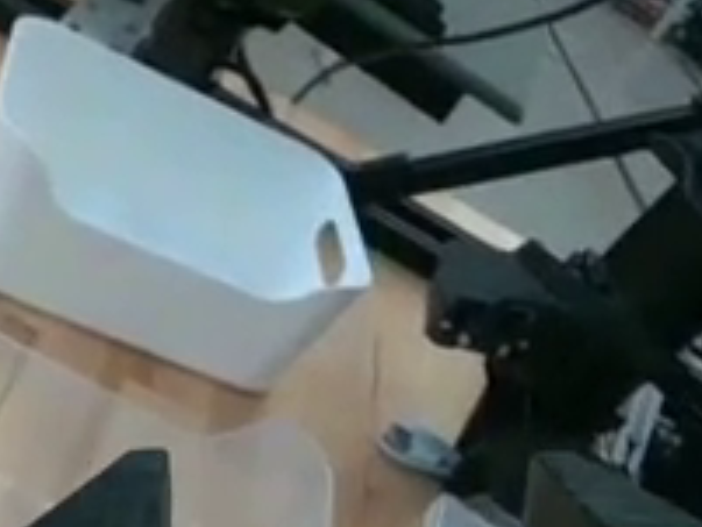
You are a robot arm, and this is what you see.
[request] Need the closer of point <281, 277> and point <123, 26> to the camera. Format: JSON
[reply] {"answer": "point <281, 277>"}
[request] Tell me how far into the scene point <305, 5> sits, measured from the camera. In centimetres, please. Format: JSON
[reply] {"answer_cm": 73.4}
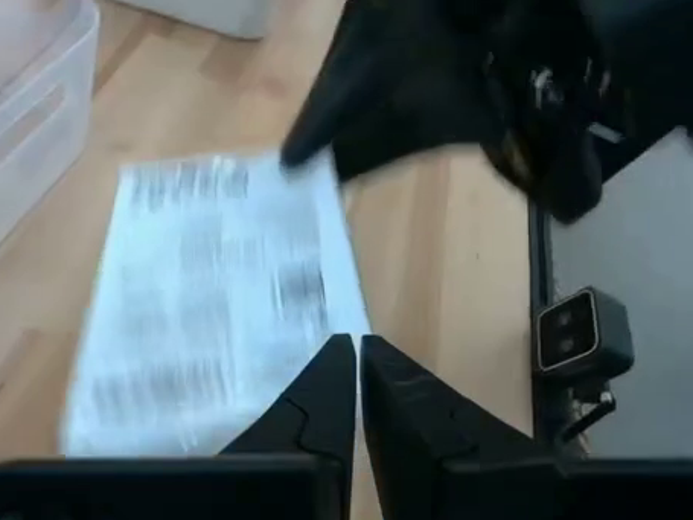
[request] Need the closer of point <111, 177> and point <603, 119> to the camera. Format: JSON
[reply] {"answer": "point <603, 119>"}
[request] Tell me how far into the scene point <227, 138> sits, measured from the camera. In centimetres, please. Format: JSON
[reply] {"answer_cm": 32.8}
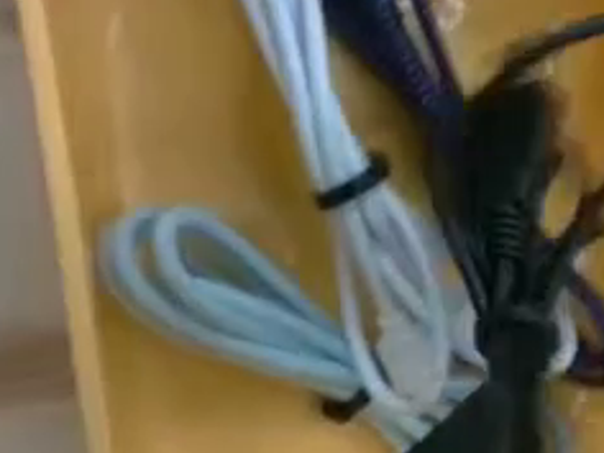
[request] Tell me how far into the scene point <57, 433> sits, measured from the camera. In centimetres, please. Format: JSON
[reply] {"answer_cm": 18.1}
